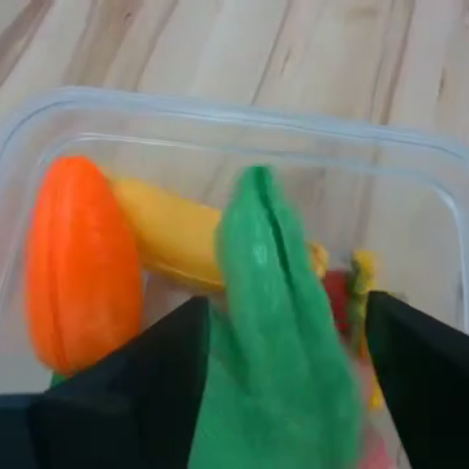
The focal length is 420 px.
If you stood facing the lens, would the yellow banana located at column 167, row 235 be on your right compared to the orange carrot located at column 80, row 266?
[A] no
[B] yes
A
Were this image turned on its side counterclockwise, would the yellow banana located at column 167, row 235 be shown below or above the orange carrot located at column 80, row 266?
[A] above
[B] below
A
